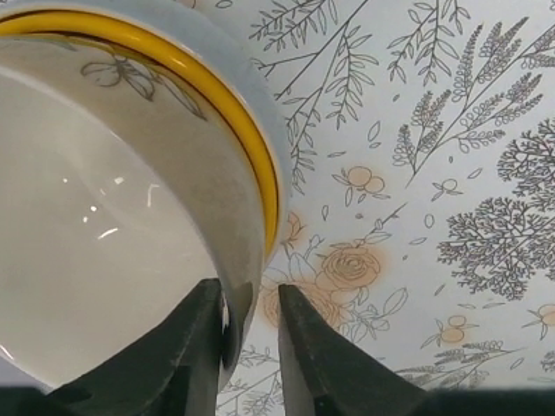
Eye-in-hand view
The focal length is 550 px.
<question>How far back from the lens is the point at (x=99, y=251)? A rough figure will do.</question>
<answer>approx. 18 cm</answer>
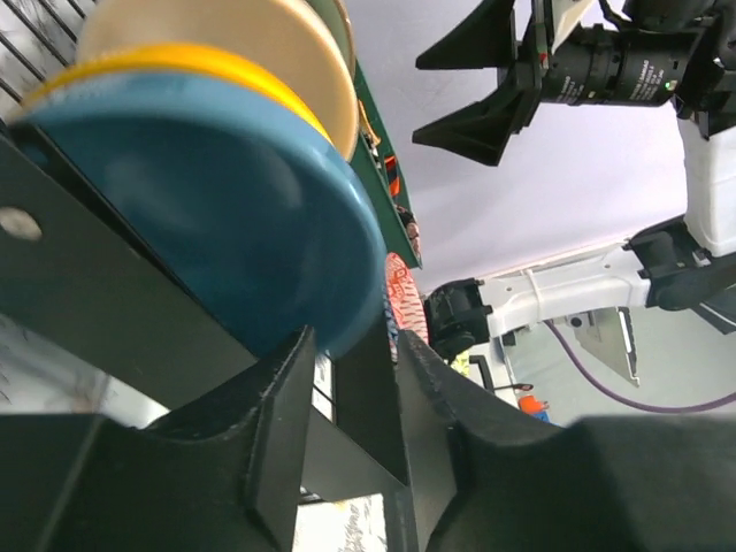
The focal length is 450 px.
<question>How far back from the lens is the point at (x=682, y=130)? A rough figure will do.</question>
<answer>approx. 42 cm</answer>
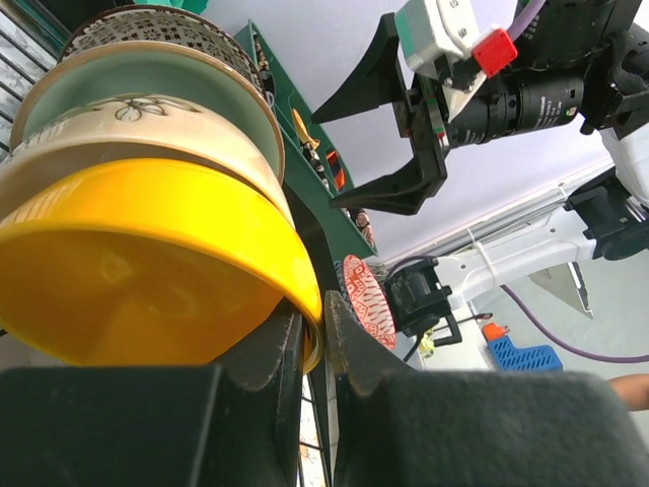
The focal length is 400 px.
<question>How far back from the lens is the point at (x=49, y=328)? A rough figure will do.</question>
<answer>approx. 13 cm</answer>
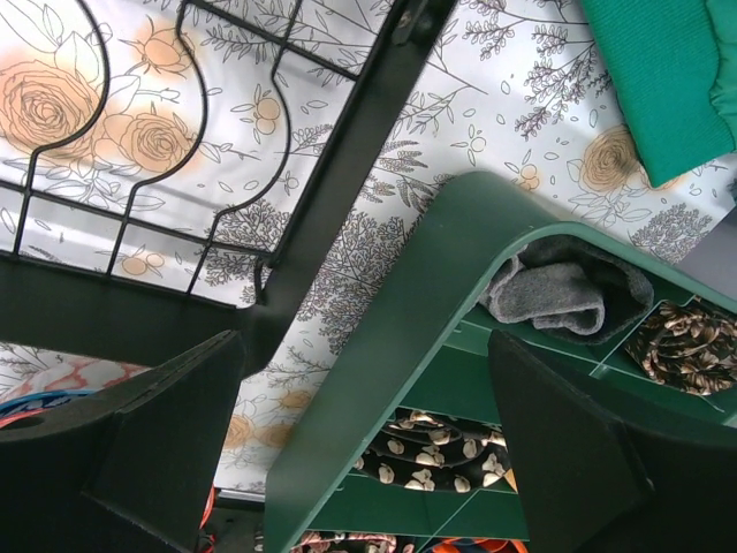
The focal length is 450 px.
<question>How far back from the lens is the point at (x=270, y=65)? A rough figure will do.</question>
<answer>approx. 19 cm</answer>
